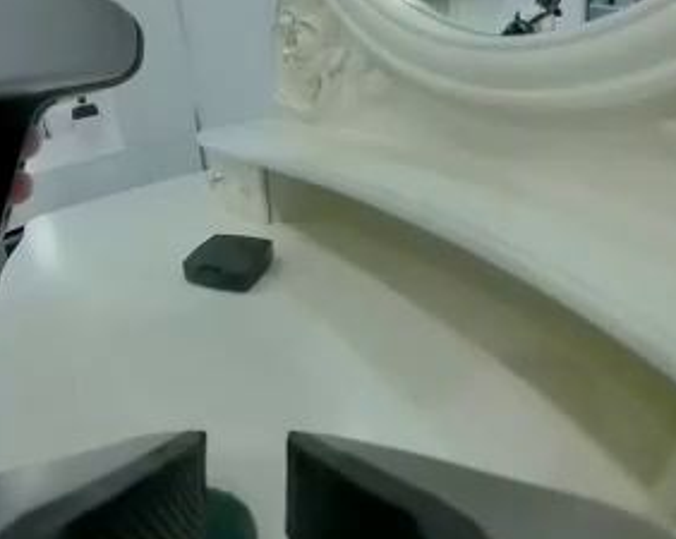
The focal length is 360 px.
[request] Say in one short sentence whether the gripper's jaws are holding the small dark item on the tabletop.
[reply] No, the item is resting on the tabletop away from the jaws.
[request] Which one is more in the foreground, pixel (329, 204) or pixel (315, 415)?
[reply] Looks like pixel (315, 415).
[request] How far is pixel (202, 70) to the black square case located at (228, 267)?
[reply] Straight line: 797 millimeters.
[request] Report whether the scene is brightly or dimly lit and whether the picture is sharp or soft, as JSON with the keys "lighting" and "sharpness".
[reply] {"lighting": "bright", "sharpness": "soft"}
[request] Can you tell how far pixel (312, 281) is from the camera?
[reply] It's 301 millimeters away.
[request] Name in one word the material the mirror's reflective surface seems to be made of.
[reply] Glass
[request] Determine whether pixel (255, 331) or the black square case located at (228, 267) is closer to the camera.
[reply] Pixel (255, 331).
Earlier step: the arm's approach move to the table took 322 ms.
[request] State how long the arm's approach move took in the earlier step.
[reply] 322 ms
